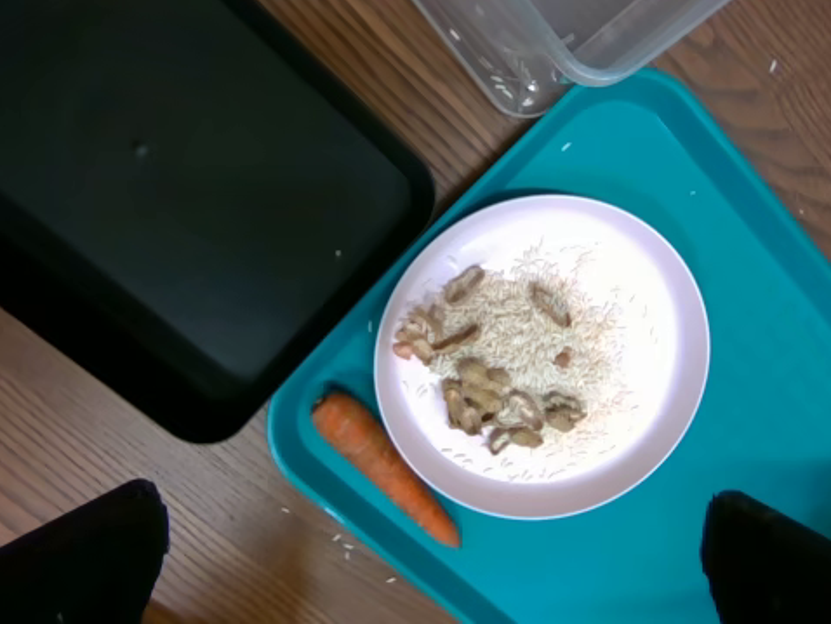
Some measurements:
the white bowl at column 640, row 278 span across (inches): 7.4
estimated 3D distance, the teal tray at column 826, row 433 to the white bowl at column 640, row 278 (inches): 6.6
